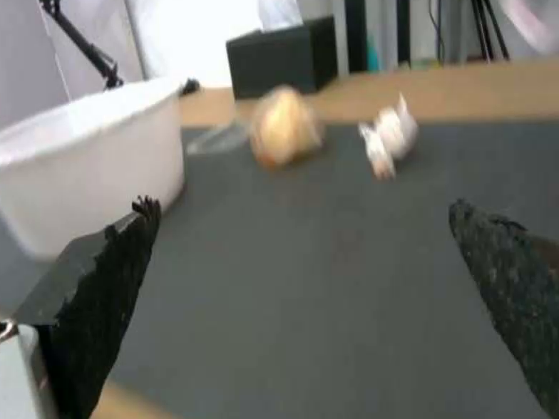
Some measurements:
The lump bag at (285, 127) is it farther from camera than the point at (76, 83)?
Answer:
no
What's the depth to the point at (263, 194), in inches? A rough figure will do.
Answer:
roughly 15 in
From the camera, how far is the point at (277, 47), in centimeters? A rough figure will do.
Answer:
roughly 68 cm
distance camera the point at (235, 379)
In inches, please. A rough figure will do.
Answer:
roughly 8 in
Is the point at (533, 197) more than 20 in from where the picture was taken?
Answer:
no
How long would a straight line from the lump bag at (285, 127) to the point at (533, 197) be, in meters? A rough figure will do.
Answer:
roughly 0.25 m
